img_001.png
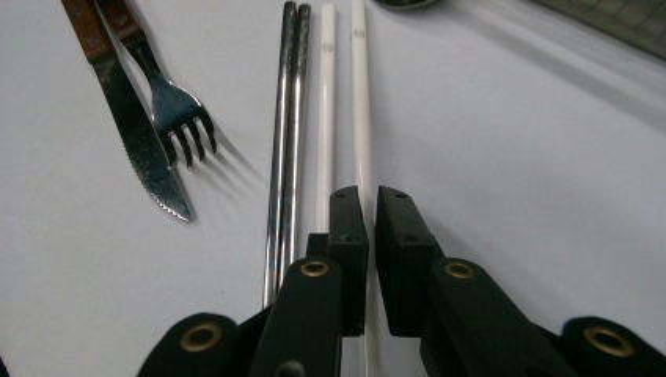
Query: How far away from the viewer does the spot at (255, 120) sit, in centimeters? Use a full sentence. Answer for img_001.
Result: From the lens, the spot at (255, 120) is about 15 cm away.
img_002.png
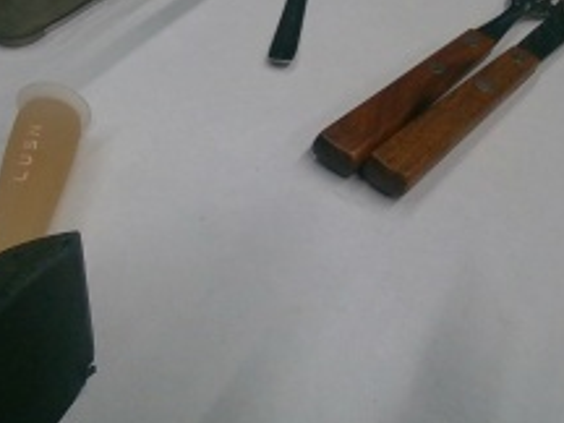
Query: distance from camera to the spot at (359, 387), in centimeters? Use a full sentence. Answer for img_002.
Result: Along the camera's viewing axis, the spot at (359, 387) is 14 cm out.
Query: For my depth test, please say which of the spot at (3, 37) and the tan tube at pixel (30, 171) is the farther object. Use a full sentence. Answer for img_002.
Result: Between the spot at (3, 37) and the tan tube at pixel (30, 171), the one lying at greater depth is the spot at (3, 37).
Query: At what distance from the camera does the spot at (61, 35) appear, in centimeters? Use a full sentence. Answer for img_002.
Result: The estimated depth of the spot at (61, 35) from the camera is 21 cm.
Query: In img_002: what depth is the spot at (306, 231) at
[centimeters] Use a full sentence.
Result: The distance between the camera and the spot at (306, 231) comes out to 17 cm.
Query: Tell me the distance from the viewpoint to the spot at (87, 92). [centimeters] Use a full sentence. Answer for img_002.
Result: The spot at (87, 92) sits 20 cm from the camera.
